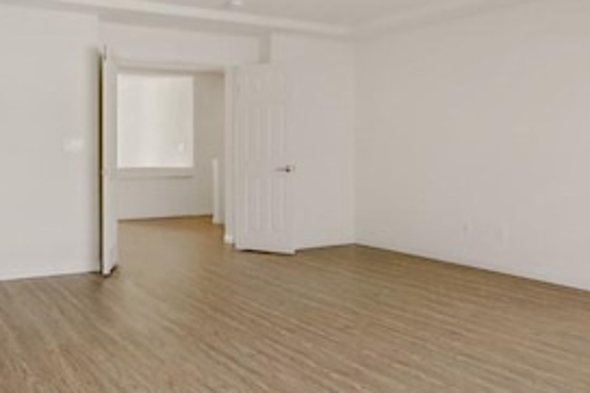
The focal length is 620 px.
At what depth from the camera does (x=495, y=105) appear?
5.99 metres

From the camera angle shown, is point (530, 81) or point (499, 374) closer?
point (499, 374)

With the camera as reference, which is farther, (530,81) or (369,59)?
(369,59)

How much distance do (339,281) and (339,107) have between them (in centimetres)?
277

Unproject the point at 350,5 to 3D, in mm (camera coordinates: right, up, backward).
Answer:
(554, 1914, -6078)

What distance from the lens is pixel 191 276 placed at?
590 centimetres

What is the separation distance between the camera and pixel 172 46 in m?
6.85

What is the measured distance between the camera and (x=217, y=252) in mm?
7226

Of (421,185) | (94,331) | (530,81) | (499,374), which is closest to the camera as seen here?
(499,374)

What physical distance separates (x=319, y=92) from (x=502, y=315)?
12.8 feet

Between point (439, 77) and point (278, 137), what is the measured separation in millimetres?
1923

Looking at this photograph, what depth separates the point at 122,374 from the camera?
3379 mm

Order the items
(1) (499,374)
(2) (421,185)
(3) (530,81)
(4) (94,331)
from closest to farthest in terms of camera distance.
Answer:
(1) (499,374), (4) (94,331), (3) (530,81), (2) (421,185)

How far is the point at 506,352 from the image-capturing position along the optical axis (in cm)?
372

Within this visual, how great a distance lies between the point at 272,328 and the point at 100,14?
3.64m

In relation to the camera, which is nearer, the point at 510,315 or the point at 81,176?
the point at 510,315

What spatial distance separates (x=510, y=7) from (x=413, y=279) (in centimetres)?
272

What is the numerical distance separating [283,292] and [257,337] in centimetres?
127

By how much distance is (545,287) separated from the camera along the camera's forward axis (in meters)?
5.41

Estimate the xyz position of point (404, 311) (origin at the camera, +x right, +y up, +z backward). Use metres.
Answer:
(0.81, -0.83, -4.66)

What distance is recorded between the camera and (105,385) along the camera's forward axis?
323 centimetres

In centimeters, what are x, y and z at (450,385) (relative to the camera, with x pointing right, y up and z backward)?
(79, -95, -322)

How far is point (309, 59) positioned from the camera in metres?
7.45
